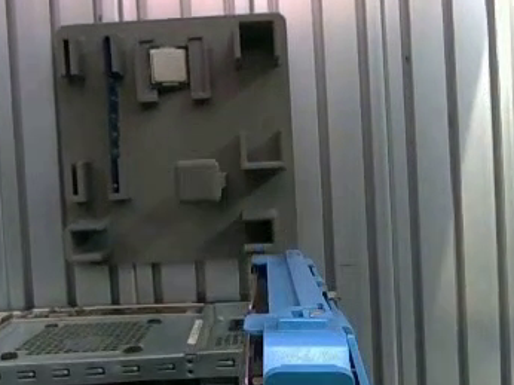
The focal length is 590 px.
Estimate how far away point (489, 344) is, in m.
0.549
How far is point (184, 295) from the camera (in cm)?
54.5
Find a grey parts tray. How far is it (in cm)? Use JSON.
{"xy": [176, 128], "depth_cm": 53.3}
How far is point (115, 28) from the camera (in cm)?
53.0
